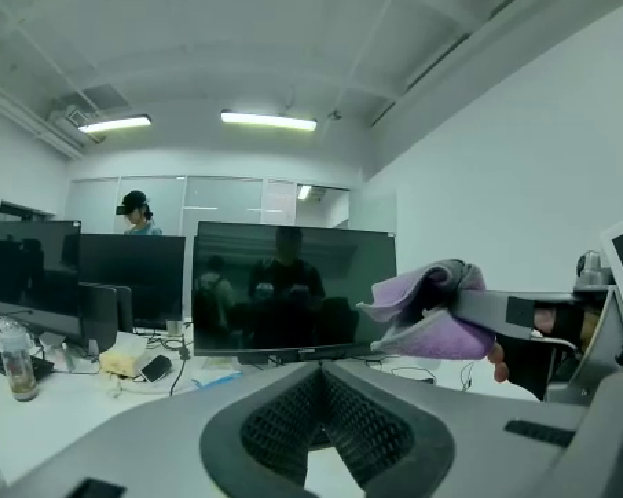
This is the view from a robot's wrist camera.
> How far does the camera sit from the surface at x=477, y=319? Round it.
Maybe 0.13 metres.
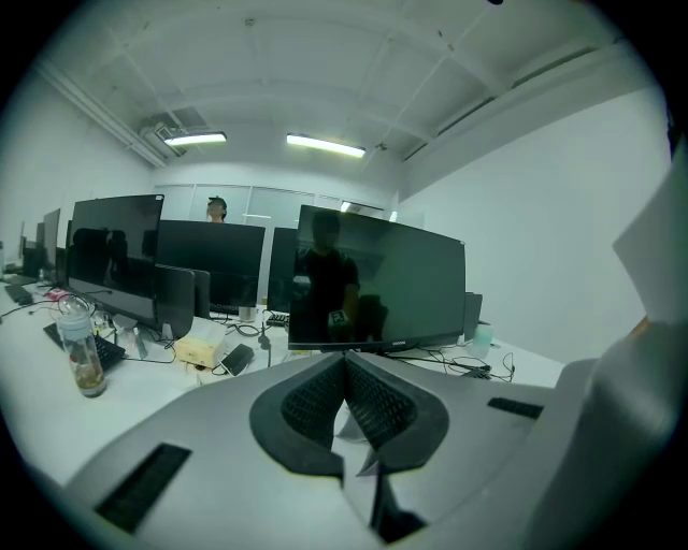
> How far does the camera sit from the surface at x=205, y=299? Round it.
Maybe 0.48 metres.
